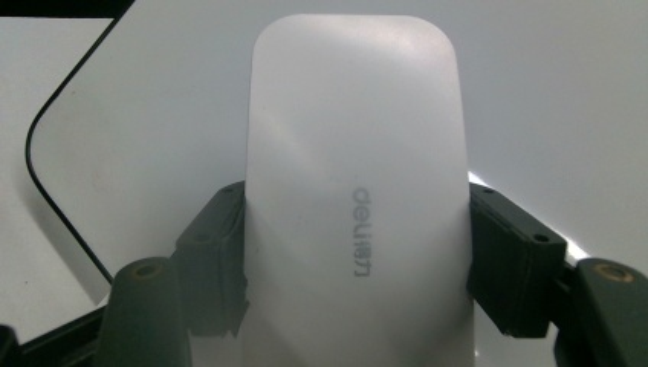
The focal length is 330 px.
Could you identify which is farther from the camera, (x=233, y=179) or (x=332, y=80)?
(x=233, y=179)

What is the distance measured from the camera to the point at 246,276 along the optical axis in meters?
0.083

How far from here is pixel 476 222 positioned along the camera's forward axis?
84mm

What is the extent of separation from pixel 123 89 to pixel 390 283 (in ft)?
0.578

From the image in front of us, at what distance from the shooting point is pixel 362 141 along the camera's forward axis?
0.086 m

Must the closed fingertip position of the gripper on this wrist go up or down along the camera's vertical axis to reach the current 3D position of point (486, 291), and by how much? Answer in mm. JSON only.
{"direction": "down", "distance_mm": 20}

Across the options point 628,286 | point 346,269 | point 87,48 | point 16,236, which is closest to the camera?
point 628,286

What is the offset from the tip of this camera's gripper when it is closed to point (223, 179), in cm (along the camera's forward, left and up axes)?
(4.2, 5.5, 0.8)

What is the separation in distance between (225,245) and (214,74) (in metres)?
0.124

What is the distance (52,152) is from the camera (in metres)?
0.182

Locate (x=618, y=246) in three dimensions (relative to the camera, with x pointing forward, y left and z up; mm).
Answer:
(133, -119, -26)

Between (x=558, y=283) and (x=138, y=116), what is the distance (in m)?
0.188

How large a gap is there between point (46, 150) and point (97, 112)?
36 millimetres

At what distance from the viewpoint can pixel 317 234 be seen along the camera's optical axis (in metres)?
0.082

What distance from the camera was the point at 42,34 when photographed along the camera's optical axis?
0.313 meters

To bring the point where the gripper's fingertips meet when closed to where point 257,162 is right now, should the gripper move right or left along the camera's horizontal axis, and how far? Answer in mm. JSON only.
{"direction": "left", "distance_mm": 26}

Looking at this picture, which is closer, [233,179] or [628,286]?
[628,286]

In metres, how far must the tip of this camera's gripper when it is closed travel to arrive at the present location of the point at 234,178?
0.065

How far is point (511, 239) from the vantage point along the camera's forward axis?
71mm

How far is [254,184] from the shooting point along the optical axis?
0.085 m

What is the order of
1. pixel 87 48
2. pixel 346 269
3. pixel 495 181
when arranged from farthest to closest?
pixel 87 48, pixel 495 181, pixel 346 269

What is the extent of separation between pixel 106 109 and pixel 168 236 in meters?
0.083

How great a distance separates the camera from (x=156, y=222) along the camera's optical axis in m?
0.158

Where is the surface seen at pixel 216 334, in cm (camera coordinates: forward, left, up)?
(7.1, 2.3, -3.3)

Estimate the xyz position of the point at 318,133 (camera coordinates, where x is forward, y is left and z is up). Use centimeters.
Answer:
(8.6, 0.1, 1.3)

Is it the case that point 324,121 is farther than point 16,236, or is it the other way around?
point 16,236

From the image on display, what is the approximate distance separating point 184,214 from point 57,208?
7.8 centimetres
